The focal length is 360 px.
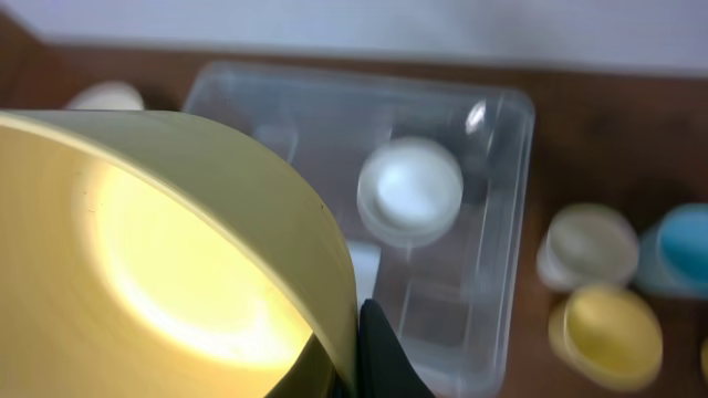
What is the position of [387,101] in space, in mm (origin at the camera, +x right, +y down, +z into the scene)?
(52, -135, 501)

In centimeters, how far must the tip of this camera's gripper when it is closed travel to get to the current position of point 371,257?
35.9

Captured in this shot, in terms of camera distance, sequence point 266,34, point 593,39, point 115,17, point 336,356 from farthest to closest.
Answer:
1. point 115,17
2. point 266,34
3. point 593,39
4. point 336,356

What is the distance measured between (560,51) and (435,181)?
0.854 feet

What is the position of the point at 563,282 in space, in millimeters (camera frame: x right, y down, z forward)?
(232, 93, 388)

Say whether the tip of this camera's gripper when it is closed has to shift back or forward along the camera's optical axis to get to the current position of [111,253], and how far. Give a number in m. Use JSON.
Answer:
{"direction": "forward", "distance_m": 0.030}

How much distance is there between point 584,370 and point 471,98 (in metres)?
0.345

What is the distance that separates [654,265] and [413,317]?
0.248 meters

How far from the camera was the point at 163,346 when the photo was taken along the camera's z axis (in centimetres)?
13.1

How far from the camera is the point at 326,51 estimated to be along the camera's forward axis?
0.571 meters

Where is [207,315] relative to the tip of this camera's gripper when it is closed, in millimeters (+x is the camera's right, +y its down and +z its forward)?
(-54, 10, 41)

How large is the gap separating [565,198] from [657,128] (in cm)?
14.5

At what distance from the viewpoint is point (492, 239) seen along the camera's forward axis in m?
0.431

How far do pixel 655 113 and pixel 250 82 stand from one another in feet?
1.639

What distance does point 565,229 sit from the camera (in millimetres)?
368

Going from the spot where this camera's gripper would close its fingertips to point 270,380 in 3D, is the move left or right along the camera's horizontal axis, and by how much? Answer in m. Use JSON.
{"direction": "left", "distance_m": 0.030}

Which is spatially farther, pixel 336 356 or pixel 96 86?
pixel 96 86

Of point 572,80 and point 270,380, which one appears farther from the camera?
point 572,80

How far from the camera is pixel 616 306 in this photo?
339mm

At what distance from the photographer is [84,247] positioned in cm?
12.0

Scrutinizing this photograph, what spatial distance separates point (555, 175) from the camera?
44.1cm

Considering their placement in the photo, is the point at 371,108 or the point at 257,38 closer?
the point at 371,108

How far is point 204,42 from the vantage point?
0.629 metres

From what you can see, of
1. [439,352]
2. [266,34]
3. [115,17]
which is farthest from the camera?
[115,17]

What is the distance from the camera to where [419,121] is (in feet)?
1.633

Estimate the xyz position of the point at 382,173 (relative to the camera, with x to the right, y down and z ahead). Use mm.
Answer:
(36, -28, 416)

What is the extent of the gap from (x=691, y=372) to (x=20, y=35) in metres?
1.162
